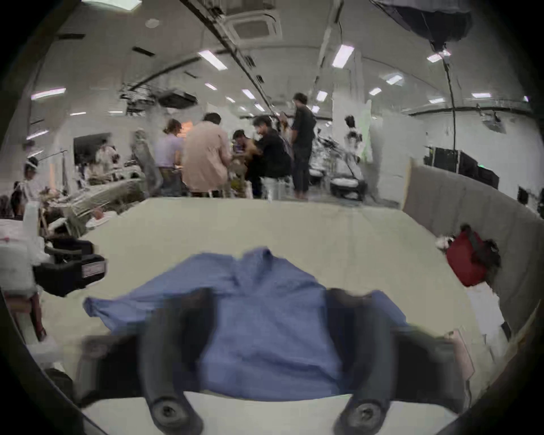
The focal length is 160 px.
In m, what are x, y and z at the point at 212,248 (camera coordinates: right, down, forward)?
(-0.207, 0.108, 0.535)

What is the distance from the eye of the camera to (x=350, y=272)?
432mm

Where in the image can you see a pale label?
(93,268)

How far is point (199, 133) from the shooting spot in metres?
1.238

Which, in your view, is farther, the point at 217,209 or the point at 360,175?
the point at 360,175

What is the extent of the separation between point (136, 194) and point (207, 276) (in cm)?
224.8

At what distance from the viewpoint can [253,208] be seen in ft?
3.015

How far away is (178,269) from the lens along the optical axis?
1.313 ft

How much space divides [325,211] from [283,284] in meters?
0.622

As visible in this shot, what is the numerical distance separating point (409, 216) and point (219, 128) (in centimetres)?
172.3

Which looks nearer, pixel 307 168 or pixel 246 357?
pixel 246 357

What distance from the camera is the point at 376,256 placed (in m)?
0.500

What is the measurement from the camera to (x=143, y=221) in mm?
702

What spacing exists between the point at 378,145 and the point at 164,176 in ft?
11.524

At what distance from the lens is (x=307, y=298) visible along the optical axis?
342mm

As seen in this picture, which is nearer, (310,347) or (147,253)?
(310,347)

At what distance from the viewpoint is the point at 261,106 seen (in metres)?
6.257

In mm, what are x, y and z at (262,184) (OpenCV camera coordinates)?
(-132, -476, 2268)
